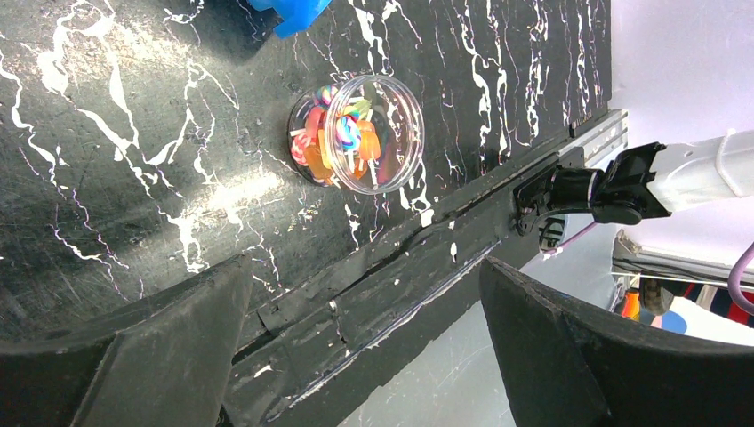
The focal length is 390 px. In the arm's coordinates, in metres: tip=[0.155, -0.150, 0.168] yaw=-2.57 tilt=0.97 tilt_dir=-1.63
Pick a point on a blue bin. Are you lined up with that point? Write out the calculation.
Blue bin: pixel (292, 26)
Spot straight below the gripper: (220, 216)
Error right in the image ≈ 0.033 m
Error up in the image ≈ 0.119 m
Image right, in the arm's axes = (cos(yaw), sin(yaw)) = (cos(-2.57), sin(-2.57)) = (-0.841, -0.541)
Image up, in the arm's axes = (-sin(yaw), cos(yaw)) = (0.541, -0.841)
Move = error right × image right + error up × image up = 0.033 × (-0.841, -0.541) + 0.119 × (0.541, -0.841) = (0.037, -0.118) m
Target = tip + move = (0.155, -0.150) + (0.037, -0.118) = (0.192, -0.268) m
Length of the move = √(0.037² + (-0.118)²) = 0.124 m
Lined up (within 0.02 m)? 0.124 ≥ 0.02, so no
